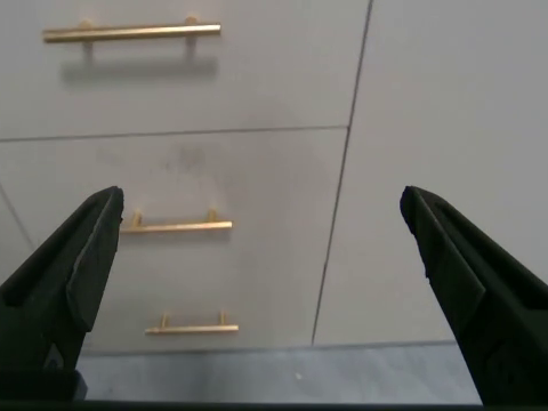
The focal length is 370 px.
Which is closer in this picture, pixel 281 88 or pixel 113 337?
pixel 281 88

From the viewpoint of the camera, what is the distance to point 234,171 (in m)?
0.460

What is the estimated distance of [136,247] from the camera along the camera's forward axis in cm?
52.1

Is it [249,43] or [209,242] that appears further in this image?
[209,242]

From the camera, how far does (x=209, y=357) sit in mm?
767

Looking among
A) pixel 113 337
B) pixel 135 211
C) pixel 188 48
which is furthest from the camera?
pixel 113 337

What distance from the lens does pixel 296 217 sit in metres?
0.532

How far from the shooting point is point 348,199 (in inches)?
20.60

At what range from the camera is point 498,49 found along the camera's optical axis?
40.6 centimetres

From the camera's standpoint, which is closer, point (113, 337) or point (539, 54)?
point (539, 54)

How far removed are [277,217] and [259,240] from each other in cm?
4.9

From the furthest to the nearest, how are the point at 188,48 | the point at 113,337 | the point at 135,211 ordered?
1. the point at 113,337
2. the point at 135,211
3. the point at 188,48

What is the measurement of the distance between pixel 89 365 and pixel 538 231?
0.860 metres

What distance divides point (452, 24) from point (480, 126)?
5.56 inches

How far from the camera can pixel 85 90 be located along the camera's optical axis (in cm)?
35.9

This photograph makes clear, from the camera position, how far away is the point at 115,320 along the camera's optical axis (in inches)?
25.42

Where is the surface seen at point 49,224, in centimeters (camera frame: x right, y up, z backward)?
(-29.5, -2.5, -46.6)

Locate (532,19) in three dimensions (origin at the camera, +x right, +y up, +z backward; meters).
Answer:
(0.249, 0.180, -0.389)

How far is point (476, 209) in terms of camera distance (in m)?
0.577

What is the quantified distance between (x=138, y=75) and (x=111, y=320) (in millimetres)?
465

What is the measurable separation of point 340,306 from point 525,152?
1.248 feet

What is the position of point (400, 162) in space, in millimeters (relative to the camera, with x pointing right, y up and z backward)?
(158, 54, -493)

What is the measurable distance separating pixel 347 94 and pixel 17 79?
335 mm
